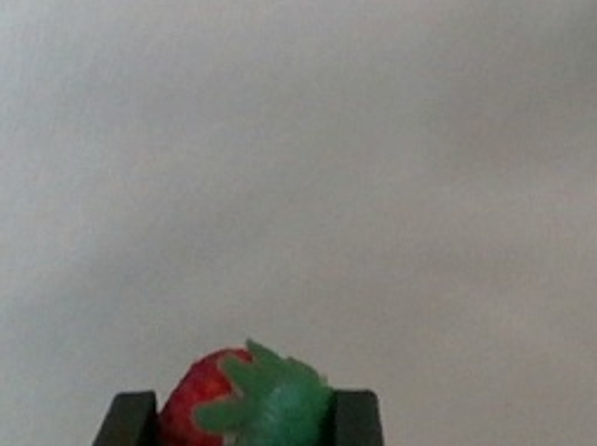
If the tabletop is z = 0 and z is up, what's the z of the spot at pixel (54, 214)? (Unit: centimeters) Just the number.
0
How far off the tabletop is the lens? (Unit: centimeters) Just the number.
24
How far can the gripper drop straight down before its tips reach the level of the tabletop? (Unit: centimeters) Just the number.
11
